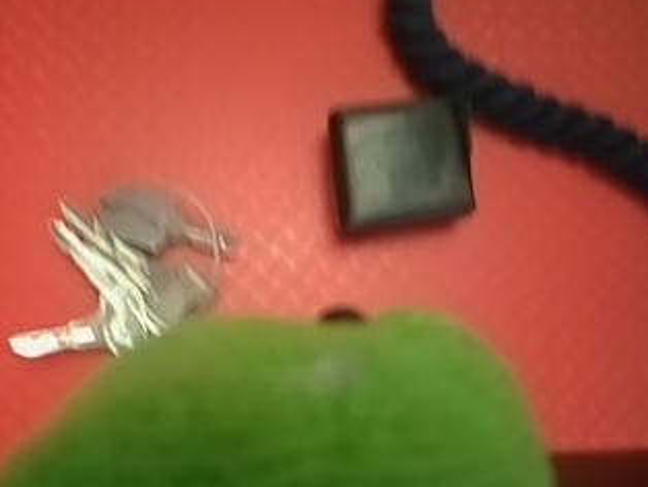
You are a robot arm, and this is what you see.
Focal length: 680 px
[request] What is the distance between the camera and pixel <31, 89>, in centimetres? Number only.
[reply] 24.7
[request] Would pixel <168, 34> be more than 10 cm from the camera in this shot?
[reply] Yes
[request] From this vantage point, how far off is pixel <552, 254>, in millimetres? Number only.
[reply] 260
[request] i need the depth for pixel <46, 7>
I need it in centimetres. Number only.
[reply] 25.3
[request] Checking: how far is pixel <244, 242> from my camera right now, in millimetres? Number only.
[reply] 247
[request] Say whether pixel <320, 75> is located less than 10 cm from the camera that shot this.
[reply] No
